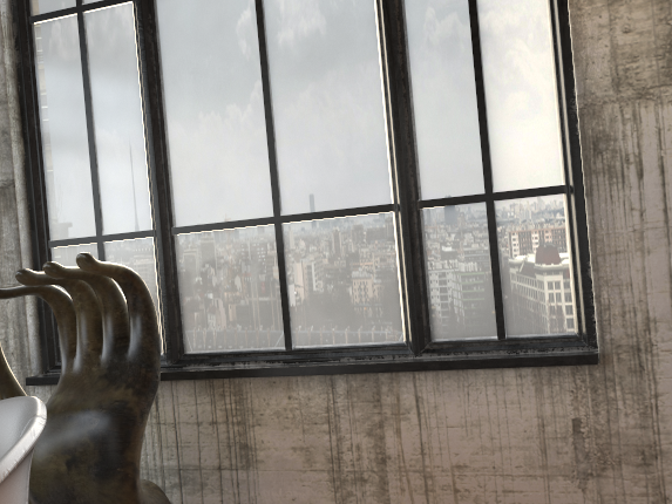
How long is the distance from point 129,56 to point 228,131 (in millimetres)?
599

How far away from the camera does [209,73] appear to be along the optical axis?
440 cm

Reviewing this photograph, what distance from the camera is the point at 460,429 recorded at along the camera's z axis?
3915 millimetres

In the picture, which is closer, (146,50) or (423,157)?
(423,157)

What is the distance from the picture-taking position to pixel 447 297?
13.2 feet

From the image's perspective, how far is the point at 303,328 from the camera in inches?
168

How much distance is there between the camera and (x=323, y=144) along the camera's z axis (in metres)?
4.21

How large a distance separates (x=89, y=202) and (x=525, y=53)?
2030 millimetres

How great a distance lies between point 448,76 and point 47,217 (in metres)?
1.97

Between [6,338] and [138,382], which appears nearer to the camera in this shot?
[138,382]

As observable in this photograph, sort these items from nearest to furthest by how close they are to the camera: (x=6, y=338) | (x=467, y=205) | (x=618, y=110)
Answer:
(x=618, y=110), (x=467, y=205), (x=6, y=338)

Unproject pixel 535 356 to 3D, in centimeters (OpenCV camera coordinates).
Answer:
(71, 38, 375)

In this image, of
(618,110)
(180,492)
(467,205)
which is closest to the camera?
(618,110)

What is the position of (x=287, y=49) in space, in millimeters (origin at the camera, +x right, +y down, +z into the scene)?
(-198, -828, 4260)

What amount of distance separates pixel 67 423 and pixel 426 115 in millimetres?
1805

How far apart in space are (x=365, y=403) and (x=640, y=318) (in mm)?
1087

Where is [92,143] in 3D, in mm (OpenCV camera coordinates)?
(-1094, -487, 4624)

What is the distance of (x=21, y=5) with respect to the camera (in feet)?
15.5

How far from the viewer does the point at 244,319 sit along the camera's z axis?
4365mm

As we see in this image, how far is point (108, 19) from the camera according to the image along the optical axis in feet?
15.0

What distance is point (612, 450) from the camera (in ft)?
12.2

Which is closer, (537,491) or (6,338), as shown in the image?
(537,491)

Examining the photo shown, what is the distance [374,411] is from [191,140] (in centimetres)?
140
